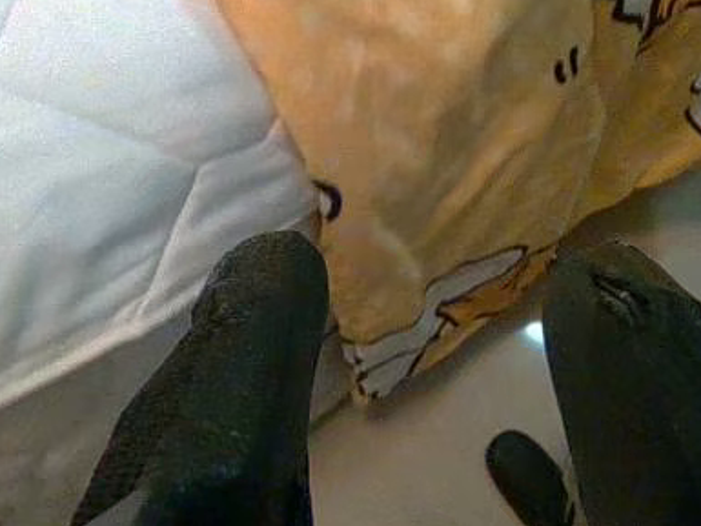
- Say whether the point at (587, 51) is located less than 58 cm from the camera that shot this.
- yes
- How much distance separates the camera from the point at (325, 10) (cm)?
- approximately 32.1 cm
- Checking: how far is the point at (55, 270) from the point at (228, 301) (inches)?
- approximately 9.8 in
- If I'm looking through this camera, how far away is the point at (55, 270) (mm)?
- approximately 306 mm
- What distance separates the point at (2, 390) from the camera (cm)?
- approximately 32.1 cm
